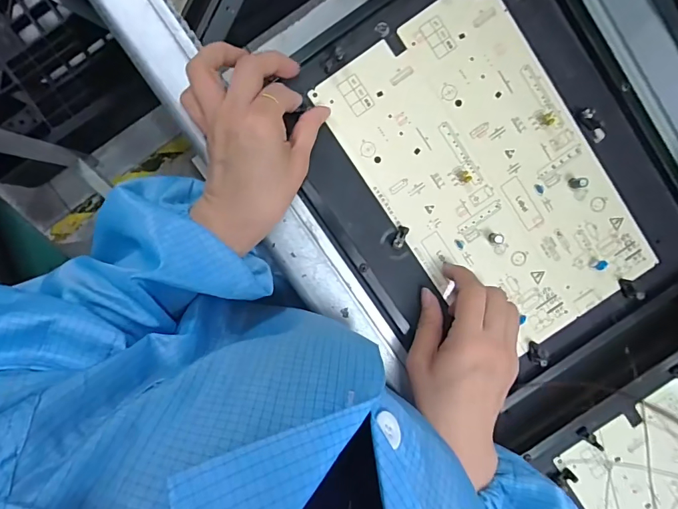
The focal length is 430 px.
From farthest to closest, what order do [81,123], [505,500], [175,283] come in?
[81,123]
[505,500]
[175,283]

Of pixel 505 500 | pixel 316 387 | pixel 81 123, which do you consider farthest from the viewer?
pixel 81 123

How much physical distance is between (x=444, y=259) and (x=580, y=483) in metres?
0.246

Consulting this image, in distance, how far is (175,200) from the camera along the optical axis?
0.334 metres

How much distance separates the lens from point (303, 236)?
1.170 feet

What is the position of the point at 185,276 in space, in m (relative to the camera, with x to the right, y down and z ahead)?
(-0.106, 0.015, 0.288)

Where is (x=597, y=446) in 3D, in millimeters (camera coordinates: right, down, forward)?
(227, 169, 387)

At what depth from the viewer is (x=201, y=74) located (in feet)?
0.937

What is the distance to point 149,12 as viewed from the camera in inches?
12.89

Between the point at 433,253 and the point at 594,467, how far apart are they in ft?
0.818

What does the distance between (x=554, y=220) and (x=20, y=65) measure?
1.018 meters

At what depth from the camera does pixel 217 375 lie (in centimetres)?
24.6

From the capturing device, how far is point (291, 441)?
194 mm

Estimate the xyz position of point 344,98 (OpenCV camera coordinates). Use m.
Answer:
(0.003, -0.129, 0.354)

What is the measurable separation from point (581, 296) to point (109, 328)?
386mm

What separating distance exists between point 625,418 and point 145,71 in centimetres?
51.3

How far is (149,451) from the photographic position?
0.197 meters

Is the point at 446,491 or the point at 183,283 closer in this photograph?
the point at 446,491

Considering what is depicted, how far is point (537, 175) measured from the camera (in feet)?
1.219

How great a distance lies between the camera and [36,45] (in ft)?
2.754

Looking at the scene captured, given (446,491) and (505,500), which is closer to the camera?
(446,491)

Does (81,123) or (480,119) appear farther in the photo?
(81,123)

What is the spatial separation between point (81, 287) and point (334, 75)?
10.22 inches
